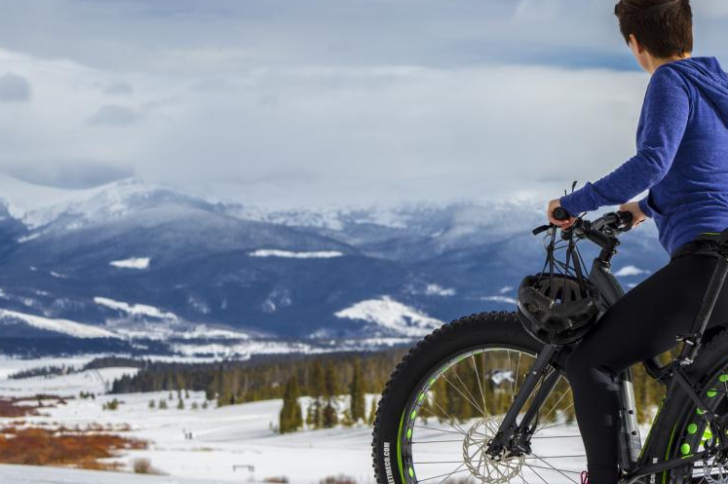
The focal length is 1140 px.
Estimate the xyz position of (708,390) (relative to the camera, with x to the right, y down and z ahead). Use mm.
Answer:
(1623, 703, 5361)

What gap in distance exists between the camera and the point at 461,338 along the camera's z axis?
20.9 feet

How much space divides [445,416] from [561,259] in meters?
1.21

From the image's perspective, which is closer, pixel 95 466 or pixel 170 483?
pixel 170 483

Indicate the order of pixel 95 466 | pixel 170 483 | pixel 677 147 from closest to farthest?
pixel 677 147, pixel 170 483, pixel 95 466

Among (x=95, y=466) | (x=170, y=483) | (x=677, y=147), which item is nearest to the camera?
(x=677, y=147)

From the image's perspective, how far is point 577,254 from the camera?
5.92 meters

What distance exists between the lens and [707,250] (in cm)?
533

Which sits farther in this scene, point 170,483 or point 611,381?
point 170,483

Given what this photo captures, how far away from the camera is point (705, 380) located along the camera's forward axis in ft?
17.6

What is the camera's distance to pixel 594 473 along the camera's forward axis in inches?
224

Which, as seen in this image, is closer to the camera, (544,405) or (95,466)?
(544,405)

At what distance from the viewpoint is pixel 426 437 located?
6.59 metres

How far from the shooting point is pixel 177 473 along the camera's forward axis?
48563mm

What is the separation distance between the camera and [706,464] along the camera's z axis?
17.8 feet

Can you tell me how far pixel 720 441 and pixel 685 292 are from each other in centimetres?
71

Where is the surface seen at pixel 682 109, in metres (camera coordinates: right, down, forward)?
(1.50, -0.62, 5.34)

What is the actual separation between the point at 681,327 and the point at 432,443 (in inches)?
70.9

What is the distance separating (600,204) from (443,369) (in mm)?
1465

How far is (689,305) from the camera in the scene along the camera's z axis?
537 cm

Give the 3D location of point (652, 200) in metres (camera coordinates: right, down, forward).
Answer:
(1.45, -0.21, 5.71)

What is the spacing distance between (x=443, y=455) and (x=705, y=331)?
6.19ft

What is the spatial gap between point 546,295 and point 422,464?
1356 mm
